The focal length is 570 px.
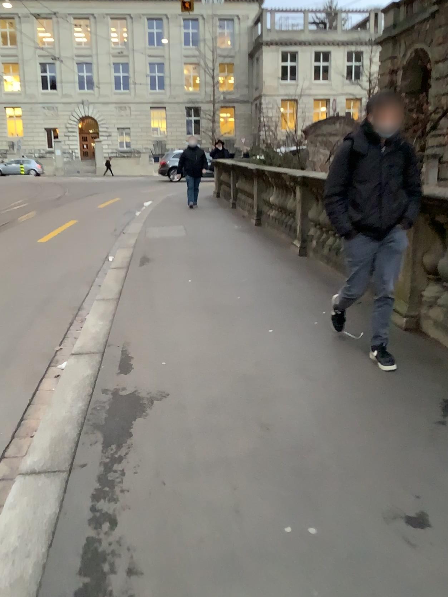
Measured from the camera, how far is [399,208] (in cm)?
358

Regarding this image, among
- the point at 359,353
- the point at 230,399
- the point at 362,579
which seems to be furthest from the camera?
the point at 359,353

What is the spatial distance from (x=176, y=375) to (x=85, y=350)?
3.07ft

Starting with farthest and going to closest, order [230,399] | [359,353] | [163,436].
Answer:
[359,353], [230,399], [163,436]

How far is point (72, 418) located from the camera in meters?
3.19

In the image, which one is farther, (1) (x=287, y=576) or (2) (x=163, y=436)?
(2) (x=163, y=436)

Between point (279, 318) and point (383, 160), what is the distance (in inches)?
66.3

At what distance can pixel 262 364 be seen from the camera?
3840mm

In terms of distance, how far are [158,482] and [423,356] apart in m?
2.16

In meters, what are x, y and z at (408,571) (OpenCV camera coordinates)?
(0.63, 0.94, 2.00)

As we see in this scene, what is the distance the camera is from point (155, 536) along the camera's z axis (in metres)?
2.20

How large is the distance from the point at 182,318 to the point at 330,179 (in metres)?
1.83

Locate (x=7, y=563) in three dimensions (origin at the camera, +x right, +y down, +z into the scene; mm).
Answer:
(-793, 970, 2094)

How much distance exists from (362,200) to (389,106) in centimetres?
61

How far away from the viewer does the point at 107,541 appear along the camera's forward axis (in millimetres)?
2180

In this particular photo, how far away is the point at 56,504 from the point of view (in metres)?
2.42

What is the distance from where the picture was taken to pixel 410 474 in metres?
2.54

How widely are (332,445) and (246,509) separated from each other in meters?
0.65

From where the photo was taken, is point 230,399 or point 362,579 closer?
point 362,579

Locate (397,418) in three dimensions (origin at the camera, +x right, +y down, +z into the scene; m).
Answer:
(0.91, 0.63, 3.03)

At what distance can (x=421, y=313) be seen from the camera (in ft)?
14.4

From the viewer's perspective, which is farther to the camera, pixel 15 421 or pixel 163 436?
pixel 15 421

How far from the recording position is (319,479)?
99.5 inches
